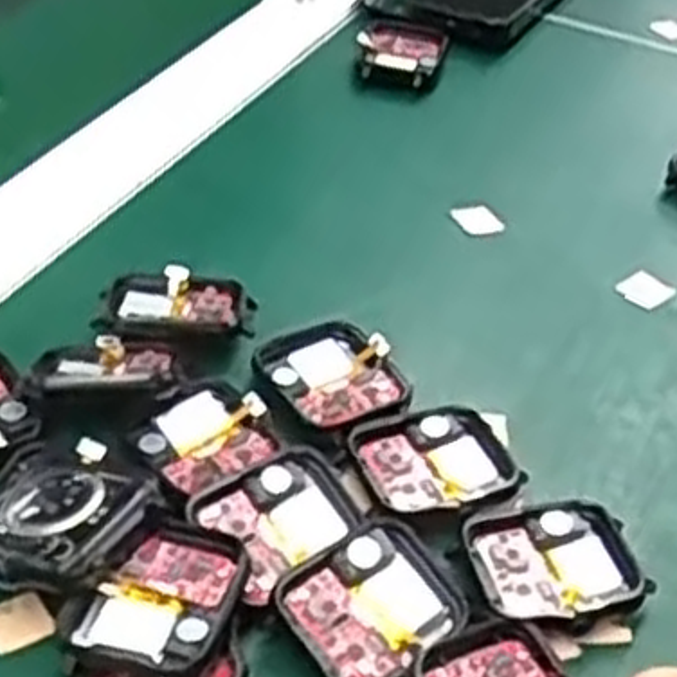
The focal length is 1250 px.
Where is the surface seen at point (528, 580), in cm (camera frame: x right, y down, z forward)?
(4.9, 6.2, 31.8)

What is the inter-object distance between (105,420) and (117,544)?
0.054 meters

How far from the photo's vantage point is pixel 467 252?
445 millimetres

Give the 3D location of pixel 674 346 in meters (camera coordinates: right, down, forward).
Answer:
(0.111, 0.003, 0.410)

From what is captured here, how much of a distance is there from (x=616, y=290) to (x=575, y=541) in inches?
4.99

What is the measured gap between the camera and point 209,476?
0.341m

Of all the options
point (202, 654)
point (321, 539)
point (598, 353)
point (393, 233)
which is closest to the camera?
point (202, 654)

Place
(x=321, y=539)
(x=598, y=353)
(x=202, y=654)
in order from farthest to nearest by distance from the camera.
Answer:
(x=598, y=353), (x=321, y=539), (x=202, y=654)

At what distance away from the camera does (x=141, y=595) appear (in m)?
0.296

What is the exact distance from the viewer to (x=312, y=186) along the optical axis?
0.466 metres

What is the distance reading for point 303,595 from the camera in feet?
0.999

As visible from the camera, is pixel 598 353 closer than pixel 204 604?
No

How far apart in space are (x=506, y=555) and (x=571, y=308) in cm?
12.3

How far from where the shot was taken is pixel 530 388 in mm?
395

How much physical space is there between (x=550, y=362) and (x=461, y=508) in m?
0.090

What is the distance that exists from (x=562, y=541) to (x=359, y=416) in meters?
0.068

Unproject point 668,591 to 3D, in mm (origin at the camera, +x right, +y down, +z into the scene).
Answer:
(87, 67, 326)

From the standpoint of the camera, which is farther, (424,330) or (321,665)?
(424,330)

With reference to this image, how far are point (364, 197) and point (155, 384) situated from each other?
0.148m

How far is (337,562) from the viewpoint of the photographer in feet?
1.021

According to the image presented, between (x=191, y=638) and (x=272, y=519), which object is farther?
(x=272, y=519)

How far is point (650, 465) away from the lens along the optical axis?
1.196 ft

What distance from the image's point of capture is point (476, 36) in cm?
56.7
